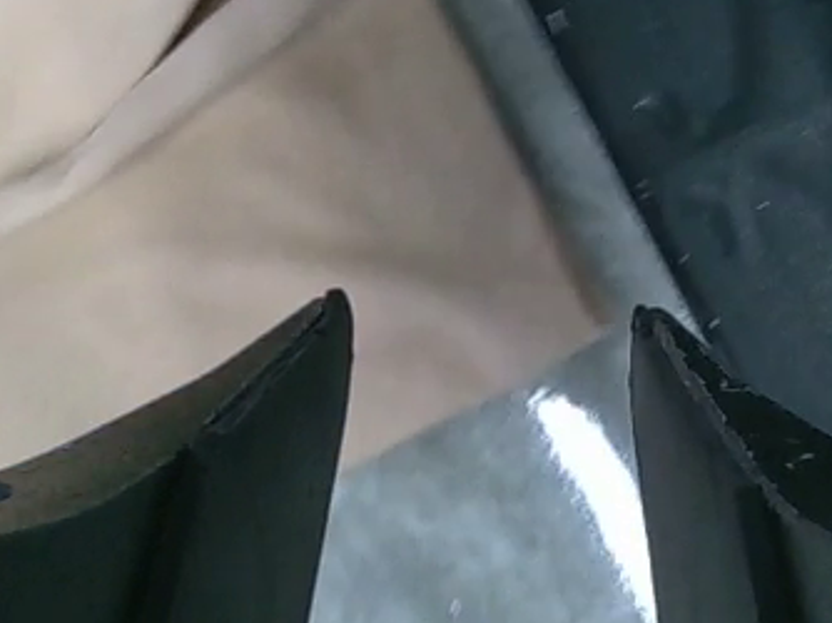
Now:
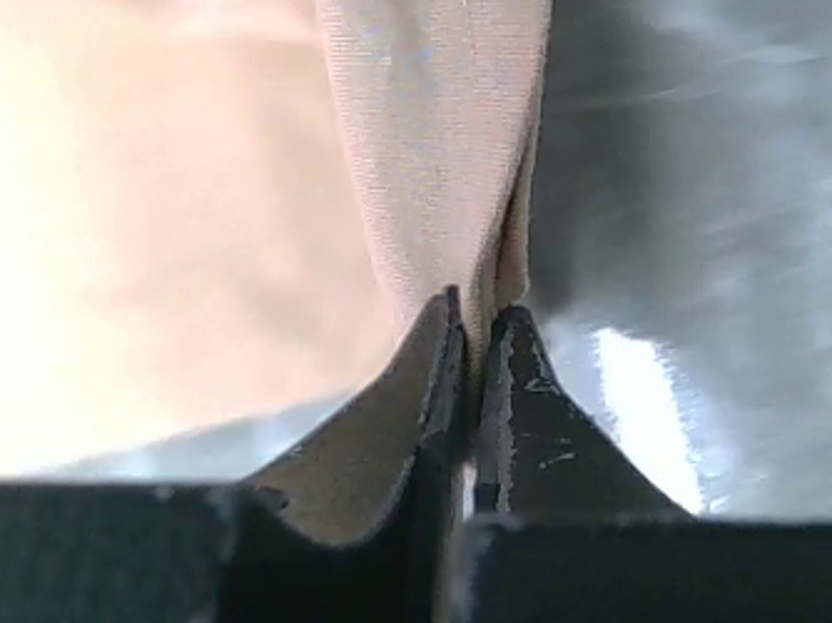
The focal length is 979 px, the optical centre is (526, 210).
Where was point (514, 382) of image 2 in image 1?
on the gripper
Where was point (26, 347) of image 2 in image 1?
out of view
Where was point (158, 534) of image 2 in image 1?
on the gripper
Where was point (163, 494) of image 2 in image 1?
on the gripper
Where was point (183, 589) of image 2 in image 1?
on the gripper
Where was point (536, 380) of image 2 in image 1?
on the gripper
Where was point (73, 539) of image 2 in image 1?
on the gripper
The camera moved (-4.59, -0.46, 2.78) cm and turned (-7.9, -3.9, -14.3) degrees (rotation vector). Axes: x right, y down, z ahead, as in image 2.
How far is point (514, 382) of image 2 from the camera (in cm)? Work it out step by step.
In image 1: it moves with the camera, so can't triangulate
Estimated depth ≈ 10.8 cm
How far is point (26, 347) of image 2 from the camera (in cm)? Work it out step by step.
In image 1: out of view, so can't triangulate
Estimated depth ≈ 24.1 cm
